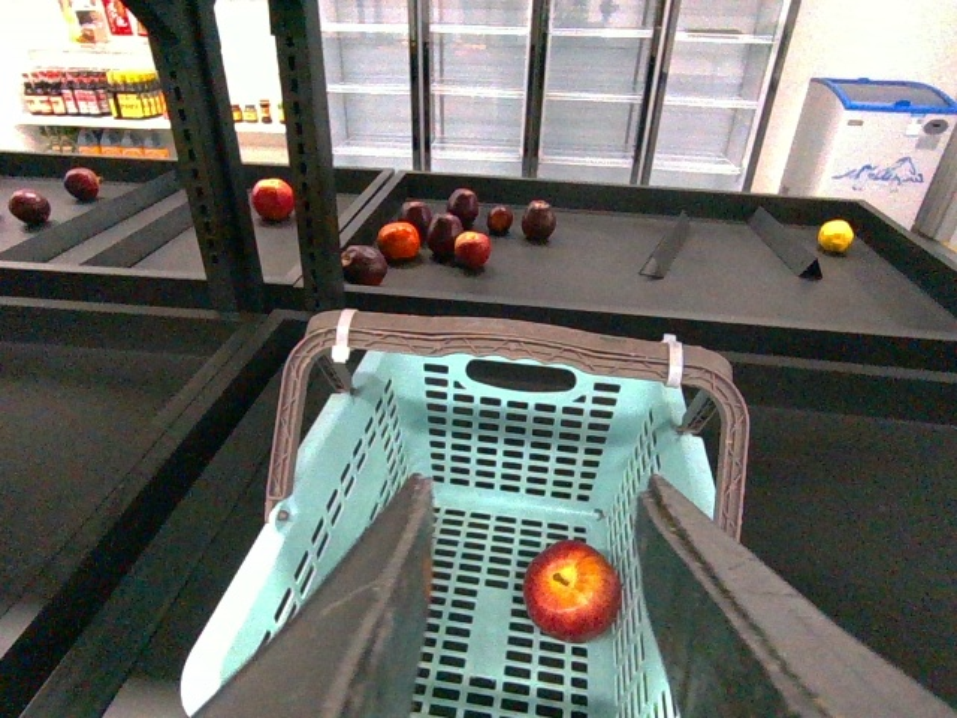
With the gripper opened to 17 cm, will the apple fit between the fingers?
A) Yes
B) No
A) Yes
Of the two, the basket and the apple, which one is farther back?
A) the apple
B) the basket
B) the basket
Please give distance of the apple located at (571, 591) from the basket located at (494, 434).
A) 16.6 cm
B) 36.2 cm
A) 16.6 cm
